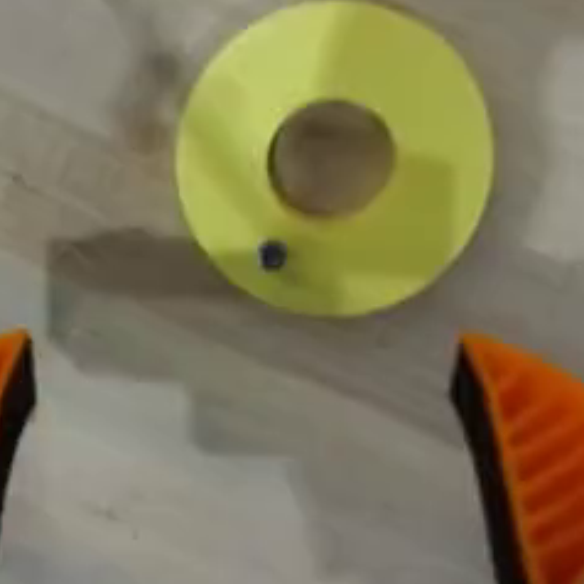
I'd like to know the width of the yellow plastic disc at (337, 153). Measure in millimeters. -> roughly 88 mm
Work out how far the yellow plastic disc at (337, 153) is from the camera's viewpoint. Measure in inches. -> roughly 10 in
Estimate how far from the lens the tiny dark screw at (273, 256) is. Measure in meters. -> roughly 0.26 m
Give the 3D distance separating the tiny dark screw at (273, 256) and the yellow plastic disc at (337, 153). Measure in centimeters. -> roughly 4 cm
